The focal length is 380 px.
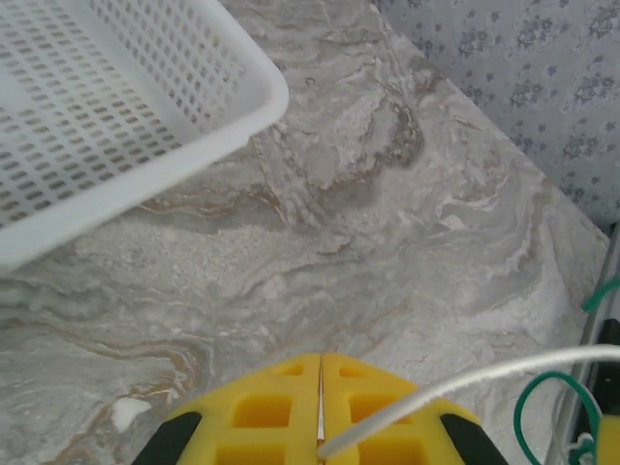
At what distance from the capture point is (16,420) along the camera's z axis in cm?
21.7

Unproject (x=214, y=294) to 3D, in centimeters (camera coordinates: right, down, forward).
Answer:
(-7.7, 4.8, 29.3)

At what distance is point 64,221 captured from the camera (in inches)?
6.87

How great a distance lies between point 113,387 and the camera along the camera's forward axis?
242 millimetres

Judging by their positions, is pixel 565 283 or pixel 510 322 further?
pixel 565 283

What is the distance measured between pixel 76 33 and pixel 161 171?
0.241 metres

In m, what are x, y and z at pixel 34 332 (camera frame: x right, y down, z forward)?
(-0.178, 0.063, 0.238)

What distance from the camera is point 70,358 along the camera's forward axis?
0.239 metres

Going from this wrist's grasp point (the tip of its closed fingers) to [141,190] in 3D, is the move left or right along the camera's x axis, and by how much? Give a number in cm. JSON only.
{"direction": "left", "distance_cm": 9.1}

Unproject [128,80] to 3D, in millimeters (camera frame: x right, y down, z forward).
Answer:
(-168, -137, 340)

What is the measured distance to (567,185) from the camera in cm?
61.9

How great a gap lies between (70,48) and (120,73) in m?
0.045

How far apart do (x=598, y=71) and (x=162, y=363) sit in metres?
0.638

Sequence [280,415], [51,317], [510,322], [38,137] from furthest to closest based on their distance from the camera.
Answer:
[510,322]
[38,137]
[51,317]
[280,415]

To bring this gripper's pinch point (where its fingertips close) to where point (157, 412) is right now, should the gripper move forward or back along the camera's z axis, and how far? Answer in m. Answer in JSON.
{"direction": "forward", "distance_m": 0.152}

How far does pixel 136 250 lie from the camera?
285mm

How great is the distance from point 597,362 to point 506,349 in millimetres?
130

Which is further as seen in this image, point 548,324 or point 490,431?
point 548,324

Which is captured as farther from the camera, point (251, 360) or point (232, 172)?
point (232, 172)

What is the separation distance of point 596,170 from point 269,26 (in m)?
0.530

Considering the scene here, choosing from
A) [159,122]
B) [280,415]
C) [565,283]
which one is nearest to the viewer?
[280,415]

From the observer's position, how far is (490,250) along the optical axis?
1.447 feet

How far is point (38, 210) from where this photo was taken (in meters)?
0.263

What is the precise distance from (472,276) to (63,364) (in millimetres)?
374

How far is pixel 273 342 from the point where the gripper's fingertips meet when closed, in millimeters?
211

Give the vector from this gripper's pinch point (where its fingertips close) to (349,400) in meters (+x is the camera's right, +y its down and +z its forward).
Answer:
(0.005, -0.004, -0.023)

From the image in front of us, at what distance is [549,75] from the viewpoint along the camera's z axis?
0.552 metres
